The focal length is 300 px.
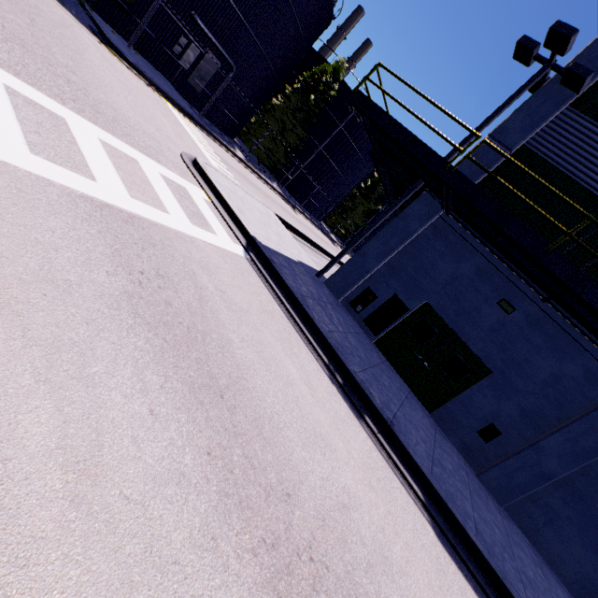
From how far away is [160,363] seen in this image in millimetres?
3148

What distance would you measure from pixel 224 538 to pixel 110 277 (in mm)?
2884

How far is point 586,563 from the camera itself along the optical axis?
26.2 ft

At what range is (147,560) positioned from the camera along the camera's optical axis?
1.94 m

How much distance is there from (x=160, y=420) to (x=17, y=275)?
1.78 meters

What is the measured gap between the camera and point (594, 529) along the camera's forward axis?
7988mm

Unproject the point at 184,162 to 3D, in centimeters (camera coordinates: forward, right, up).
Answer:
(939, -359, 430)

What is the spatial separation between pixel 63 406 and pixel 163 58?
23559 millimetres

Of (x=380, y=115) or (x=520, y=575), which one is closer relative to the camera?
(x=520, y=575)

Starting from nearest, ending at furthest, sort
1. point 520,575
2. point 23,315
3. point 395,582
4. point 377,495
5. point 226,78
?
point 23,315
point 395,582
point 377,495
point 520,575
point 226,78

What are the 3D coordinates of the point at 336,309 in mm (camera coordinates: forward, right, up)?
(10320, 1306, -371)

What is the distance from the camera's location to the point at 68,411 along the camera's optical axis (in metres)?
2.19

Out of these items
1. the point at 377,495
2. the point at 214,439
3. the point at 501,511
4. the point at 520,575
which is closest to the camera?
the point at 214,439

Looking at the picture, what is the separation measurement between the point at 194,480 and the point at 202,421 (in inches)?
22.8

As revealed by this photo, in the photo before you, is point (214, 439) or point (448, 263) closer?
point (214, 439)

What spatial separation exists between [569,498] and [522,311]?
17.2 ft

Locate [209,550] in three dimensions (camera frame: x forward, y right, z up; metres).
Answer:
(2.26, -0.68, -1.91)

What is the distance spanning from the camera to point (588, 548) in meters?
8.00

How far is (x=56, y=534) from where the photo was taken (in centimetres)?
171

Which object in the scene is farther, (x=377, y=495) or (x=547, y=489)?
(x=547, y=489)

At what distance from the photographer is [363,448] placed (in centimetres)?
535

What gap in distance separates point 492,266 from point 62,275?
1093 cm

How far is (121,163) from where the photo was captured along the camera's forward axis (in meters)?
5.80
